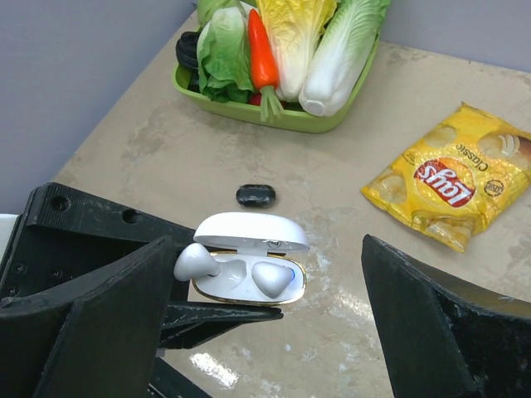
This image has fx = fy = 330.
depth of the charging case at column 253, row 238 about 0.142 meters
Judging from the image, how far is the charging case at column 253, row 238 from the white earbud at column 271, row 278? about 0.020 meters
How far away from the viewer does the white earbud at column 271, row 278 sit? about 0.146 meters
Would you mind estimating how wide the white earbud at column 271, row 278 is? about 0.016 meters
